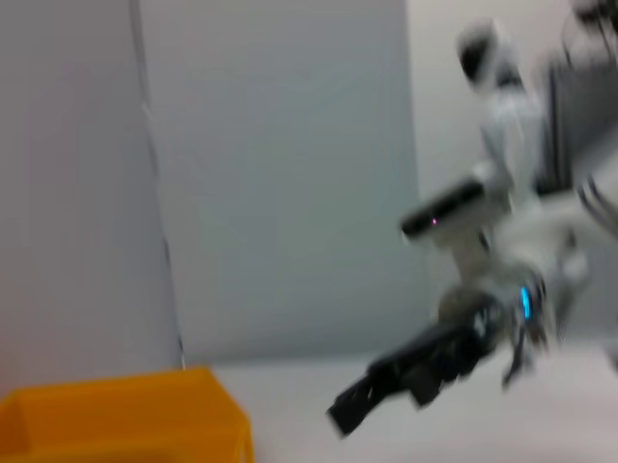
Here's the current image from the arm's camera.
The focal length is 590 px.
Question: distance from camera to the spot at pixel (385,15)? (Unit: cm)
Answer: 85.1

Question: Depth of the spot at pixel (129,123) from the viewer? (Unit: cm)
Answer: 79.2

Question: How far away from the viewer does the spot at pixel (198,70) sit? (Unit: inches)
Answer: 33.7

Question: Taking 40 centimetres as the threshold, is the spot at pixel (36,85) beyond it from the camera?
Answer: yes

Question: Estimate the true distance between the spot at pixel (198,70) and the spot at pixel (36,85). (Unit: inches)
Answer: 11.4

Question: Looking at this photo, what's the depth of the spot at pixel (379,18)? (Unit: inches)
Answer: 33.5

